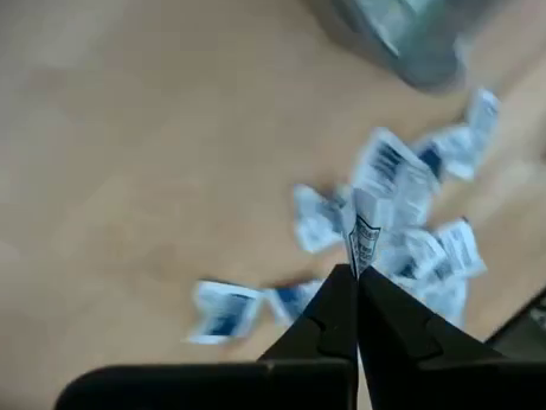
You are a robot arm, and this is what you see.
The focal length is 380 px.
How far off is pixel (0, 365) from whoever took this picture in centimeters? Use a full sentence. By my estimate, pixel (0, 365) is 25.5 cm from the camera.
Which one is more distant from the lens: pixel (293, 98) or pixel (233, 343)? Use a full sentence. Between pixel (293, 98) and pixel (233, 343), the object deeper in the scene is pixel (233, 343).
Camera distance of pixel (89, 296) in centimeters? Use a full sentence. From the lens, pixel (89, 296) is about 24.8 cm away.
